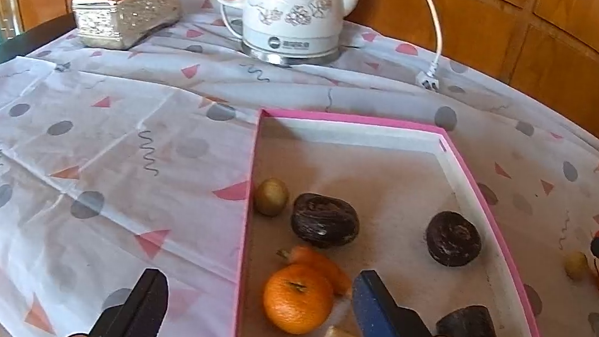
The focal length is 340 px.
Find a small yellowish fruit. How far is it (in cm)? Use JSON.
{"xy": [270, 197], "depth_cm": 23.7}
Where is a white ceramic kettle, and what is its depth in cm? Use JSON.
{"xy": [293, 1], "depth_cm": 39.9}
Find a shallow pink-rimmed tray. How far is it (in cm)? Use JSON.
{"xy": [394, 185], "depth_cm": 28.1}
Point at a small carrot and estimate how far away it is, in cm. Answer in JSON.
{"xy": [320, 264], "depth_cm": 20.0}
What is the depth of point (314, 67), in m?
0.43
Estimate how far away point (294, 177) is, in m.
0.28
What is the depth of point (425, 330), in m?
0.08
